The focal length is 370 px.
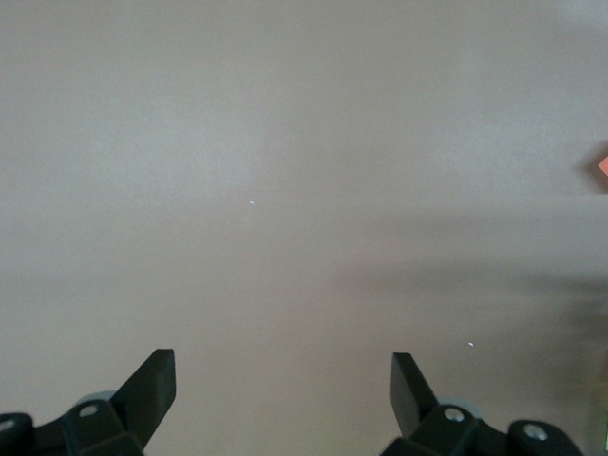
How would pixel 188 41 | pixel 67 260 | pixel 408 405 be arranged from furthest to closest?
pixel 67 260
pixel 188 41
pixel 408 405

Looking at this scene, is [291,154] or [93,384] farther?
[93,384]

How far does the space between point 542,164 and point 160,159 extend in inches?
24.07

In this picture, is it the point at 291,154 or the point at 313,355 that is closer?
the point at 291,154

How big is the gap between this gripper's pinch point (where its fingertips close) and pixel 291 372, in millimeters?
502

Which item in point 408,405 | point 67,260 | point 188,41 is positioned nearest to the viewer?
point 408,405

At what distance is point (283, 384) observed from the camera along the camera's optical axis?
63.6 centimetres

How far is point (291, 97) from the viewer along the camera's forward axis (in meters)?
0.573

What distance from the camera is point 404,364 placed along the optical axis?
13.8cm

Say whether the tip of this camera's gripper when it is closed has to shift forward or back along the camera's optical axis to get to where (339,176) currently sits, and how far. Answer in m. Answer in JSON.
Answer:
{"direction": "forward", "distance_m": 0.424}

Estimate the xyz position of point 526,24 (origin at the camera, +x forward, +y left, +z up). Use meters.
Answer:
(0.554, -0.334, 0.316)

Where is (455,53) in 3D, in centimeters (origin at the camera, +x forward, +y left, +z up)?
(56.1, -22.8, 27.4)

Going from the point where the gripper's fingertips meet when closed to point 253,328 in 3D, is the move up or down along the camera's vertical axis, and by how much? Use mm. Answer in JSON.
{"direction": "down", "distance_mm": 101}

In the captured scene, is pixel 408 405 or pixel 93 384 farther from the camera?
pixel 93 384

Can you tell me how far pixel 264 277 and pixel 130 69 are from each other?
39.1cm

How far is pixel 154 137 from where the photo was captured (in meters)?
0.584

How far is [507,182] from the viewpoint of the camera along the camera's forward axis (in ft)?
1.922

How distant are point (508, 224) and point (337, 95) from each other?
34.5 cm

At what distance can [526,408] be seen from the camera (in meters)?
0.635

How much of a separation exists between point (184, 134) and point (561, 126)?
59.5 centimetres

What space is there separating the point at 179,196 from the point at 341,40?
353mm

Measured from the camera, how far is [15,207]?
0.602 m

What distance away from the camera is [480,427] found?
0.102m

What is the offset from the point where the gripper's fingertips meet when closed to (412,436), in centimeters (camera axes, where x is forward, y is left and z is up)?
(-7.1, -3.7, 1.0)

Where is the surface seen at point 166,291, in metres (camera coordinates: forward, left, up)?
(0.618, 0.236, -0.099)

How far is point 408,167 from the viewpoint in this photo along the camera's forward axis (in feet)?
1.918

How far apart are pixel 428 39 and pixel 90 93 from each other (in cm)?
53.4
